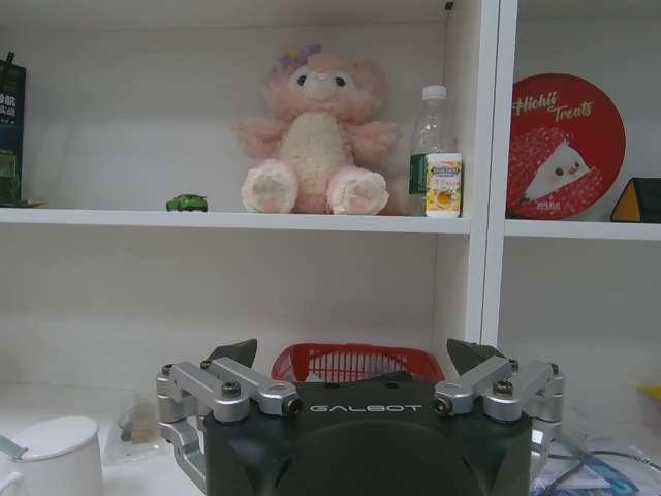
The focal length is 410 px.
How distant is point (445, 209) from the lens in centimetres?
50.8

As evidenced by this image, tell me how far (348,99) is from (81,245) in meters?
0.57

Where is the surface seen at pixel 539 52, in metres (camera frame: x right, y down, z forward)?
(0.340, -0.331, 0.660)

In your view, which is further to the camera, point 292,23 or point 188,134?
point 188,134

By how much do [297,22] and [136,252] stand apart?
19.63 inches

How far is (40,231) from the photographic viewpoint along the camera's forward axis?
0.77 meters

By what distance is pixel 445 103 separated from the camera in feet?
1.84

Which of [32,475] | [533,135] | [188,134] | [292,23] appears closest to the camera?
[32,475]

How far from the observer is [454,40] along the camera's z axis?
0.59 meters

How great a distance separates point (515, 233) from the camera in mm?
464

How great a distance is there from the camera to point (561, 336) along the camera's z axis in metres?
0.70

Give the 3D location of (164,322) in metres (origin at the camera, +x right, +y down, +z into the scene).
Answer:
(-0.315, 0.130, 0.764)

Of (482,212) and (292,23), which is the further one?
(292,23)

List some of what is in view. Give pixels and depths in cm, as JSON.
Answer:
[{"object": "mug", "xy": [52, 455], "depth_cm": 41.7}]

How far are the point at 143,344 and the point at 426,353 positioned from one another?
1.728ft

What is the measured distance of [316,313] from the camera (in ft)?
2.41

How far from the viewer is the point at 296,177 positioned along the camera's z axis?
0.57 metres

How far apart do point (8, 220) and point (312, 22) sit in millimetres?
535
